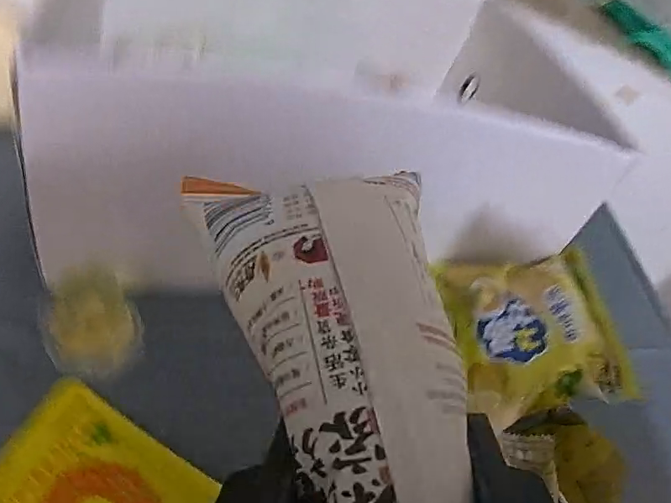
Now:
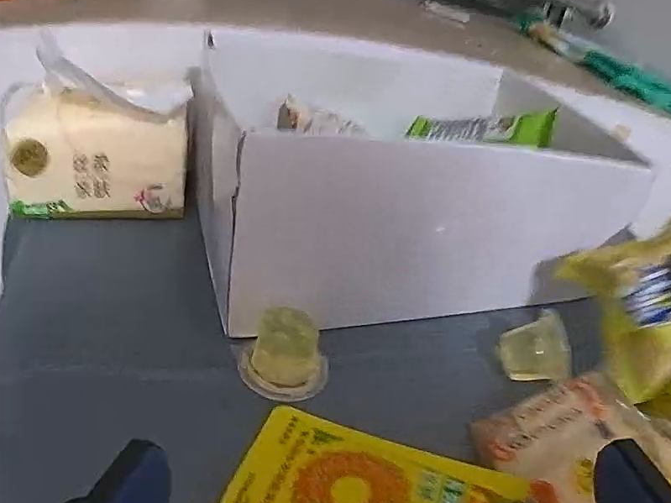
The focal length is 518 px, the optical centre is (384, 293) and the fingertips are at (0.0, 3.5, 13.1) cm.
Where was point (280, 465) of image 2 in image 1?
[41, 461]
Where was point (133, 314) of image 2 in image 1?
out of view
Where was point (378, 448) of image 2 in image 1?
[146, 465]
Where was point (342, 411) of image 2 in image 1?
[138, 403]
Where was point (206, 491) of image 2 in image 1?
out of view
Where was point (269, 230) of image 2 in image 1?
[65, 178]
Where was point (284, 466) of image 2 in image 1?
[45, 463]
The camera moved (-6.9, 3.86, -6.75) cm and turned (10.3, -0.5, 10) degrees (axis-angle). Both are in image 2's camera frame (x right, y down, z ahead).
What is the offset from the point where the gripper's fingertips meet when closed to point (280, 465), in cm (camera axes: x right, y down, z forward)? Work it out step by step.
Match in image 1: (41, 461)
Lens distortion: too large to triangulate
Estimated depth ≈ 21.0 cm
Right of the camera ≈ -4.5 cm
Down from the camera ≈ 7.4 cm
From the fingertips = (right, down, depth) - fingertips = (-4.5, 7.4, 21.0) - (0.0, 3.5, 13.1) = (-4.5, 3.9, 7.9) cm
Would the fingertips close on that exact spot? no
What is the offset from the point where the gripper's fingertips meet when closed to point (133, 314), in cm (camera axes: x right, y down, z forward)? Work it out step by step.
Match in image 1: out of view, so can't triangulate
Estimated depth ≈ 26.5 cm
Right of the camera ≈ -14.0 cm
Down from the camera ≈ 1.2 cm
From the fingertips = (right, down, depth) - fingertips = (-14.0, 1.2, 26.5) - (0.0, 3.5, 13.1) = (-14.0, -2.3, 13.4) cm
Would the fingertips close on that exact spot? no
